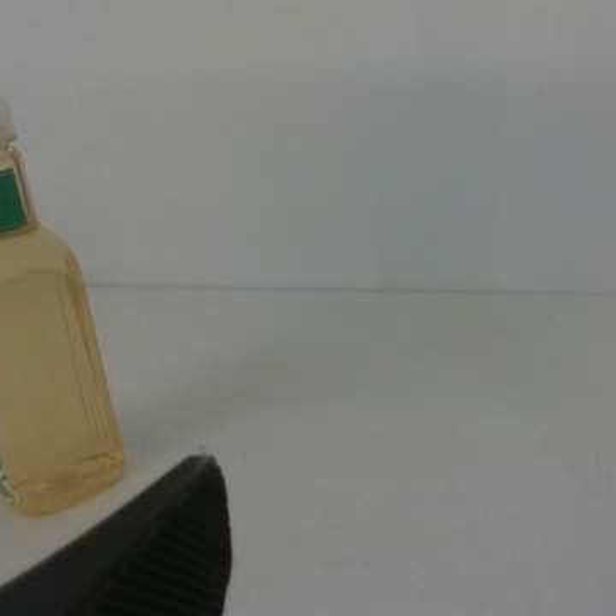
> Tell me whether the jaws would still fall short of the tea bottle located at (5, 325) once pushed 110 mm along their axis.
Yes
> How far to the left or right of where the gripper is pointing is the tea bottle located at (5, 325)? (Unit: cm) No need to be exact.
left 20
